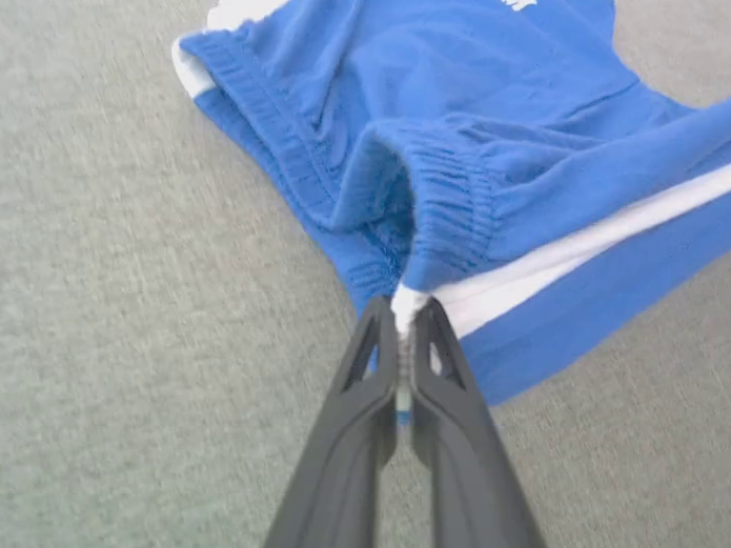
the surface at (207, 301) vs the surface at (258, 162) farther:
the surface at (258, 162)
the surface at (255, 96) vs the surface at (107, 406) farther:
the surface at (255, 96)
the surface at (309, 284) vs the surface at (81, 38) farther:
the surface at (81, 38)
